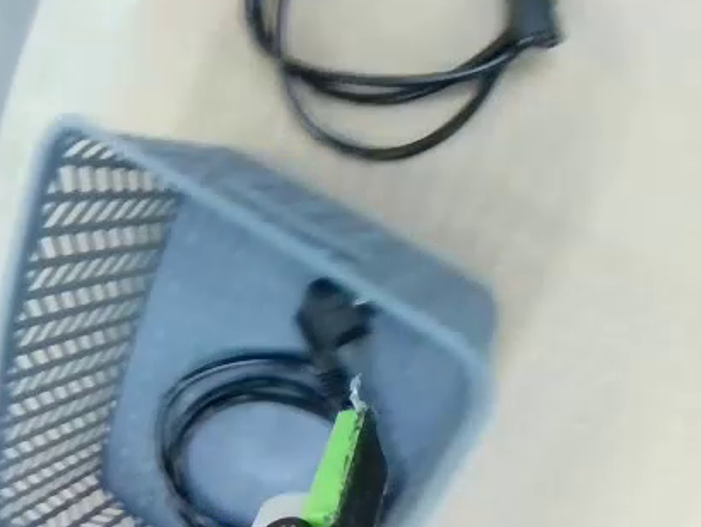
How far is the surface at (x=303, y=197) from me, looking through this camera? It's roughly 319mm from the lens.
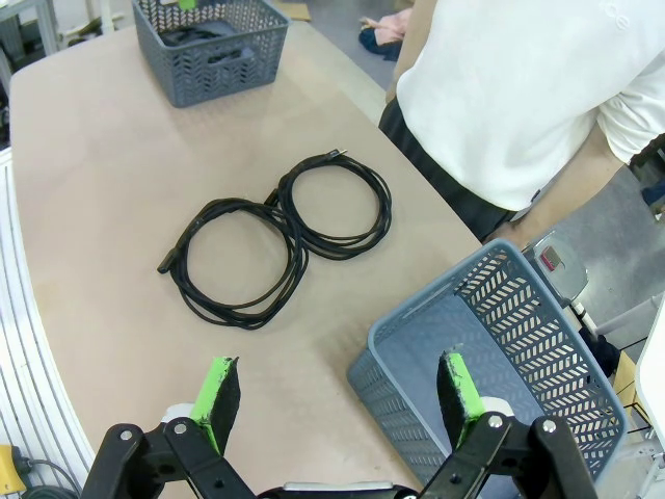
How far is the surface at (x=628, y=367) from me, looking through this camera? It's roughly 1268mm from the lens.
